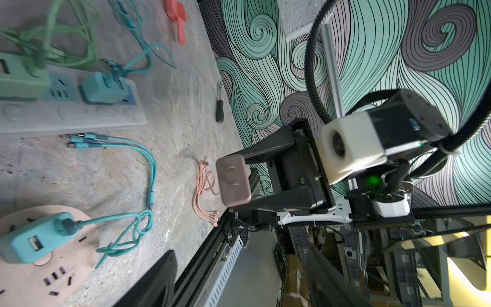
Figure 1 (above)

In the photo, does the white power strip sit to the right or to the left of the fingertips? Left
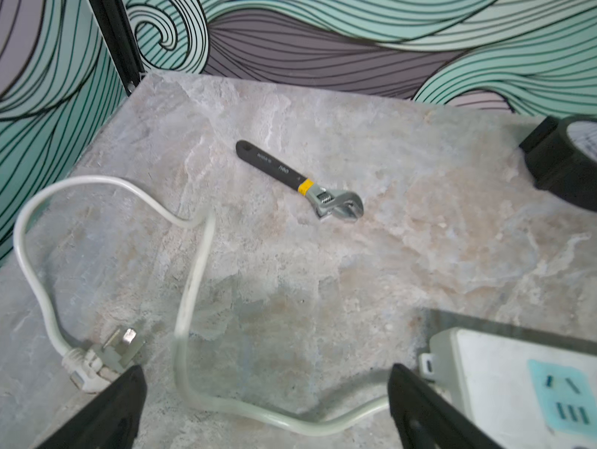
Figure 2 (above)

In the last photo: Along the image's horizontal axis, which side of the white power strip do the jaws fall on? Left
